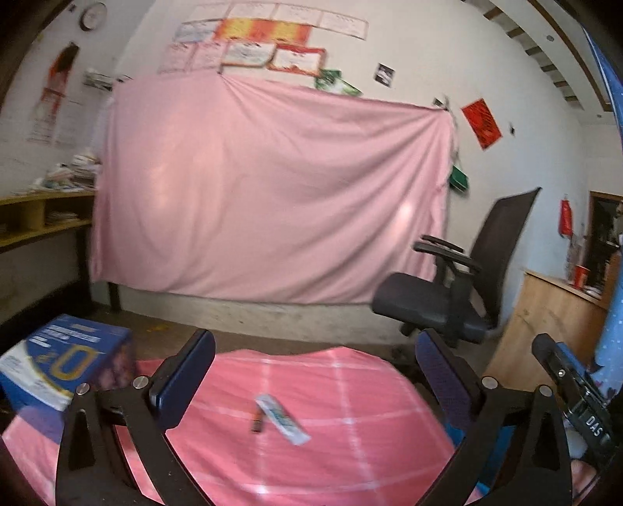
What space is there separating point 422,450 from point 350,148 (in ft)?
3.727

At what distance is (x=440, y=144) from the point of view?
104.8 centimetres

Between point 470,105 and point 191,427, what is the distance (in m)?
1.908

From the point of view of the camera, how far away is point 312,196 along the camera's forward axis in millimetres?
1072

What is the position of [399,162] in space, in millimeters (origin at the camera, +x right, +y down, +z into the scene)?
(440, -507, 1080)

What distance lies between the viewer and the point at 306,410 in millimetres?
250

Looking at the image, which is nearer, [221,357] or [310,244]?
[221,357]

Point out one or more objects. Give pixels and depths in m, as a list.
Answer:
- white wrapper (282,419): 0.229 m
- small dark scrap (257,420): 0.222 m

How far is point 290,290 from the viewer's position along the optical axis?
1150 millimetres

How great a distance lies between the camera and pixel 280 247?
1.099 metres

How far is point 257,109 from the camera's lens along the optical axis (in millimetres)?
940

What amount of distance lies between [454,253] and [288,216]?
0.741m

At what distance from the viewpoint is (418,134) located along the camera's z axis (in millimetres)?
1047

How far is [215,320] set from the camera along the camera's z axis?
1.191 meters

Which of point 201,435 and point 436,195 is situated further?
point 436,195

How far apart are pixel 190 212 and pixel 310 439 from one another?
1.053m

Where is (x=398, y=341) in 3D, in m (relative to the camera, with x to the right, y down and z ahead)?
(0.545, 0.500, 1.387)
